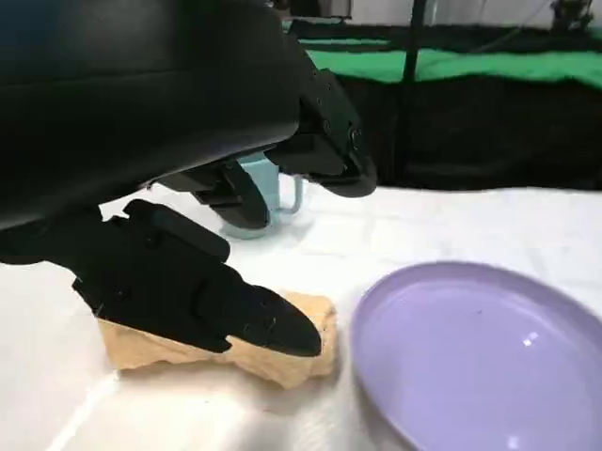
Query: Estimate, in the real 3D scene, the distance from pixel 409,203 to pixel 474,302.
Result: ~19.8 centimetres
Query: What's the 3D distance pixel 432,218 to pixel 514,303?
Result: ~16.3 centimetres
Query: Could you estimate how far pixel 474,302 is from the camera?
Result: ~33.2 centimetres
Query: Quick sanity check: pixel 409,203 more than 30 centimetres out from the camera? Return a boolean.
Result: True
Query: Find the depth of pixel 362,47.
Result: ~102.1 centimetres
